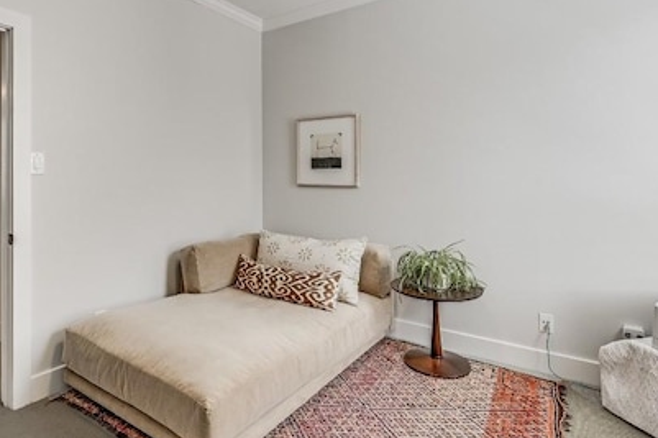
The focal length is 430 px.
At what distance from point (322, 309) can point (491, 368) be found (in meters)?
1.12

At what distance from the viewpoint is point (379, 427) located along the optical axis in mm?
2227

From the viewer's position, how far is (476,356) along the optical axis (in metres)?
3.08

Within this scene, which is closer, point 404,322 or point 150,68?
point 150,68

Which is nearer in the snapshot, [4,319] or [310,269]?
[4,319]

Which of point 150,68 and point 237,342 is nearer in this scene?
point 237,342

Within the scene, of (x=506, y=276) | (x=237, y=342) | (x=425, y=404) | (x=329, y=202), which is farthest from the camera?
(x=329, y=202)

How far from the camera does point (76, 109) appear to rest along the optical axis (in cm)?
225

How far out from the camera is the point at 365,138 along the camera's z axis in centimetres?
328

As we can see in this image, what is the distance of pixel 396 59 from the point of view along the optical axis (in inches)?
122

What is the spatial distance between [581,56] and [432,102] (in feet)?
2.79

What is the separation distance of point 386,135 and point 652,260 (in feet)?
5.36

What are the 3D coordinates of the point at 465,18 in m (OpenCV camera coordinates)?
(0.87, -1.32, 2.85)

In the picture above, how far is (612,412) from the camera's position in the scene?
2458mm

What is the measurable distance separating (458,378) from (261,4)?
296 centimetres

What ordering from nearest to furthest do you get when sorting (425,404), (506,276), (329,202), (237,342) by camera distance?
(237,342)
(425,404)
(506,276)
(329,202)

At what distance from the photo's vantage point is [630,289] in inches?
103

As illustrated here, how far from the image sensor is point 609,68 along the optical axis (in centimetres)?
252

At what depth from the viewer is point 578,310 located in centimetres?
275

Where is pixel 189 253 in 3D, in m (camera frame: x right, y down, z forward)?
(-0.96, 0.22, 2.87)

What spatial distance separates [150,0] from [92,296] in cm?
193

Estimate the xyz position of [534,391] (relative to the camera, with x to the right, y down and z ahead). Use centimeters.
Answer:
(108, 91, 266)

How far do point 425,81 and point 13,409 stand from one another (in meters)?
3.11
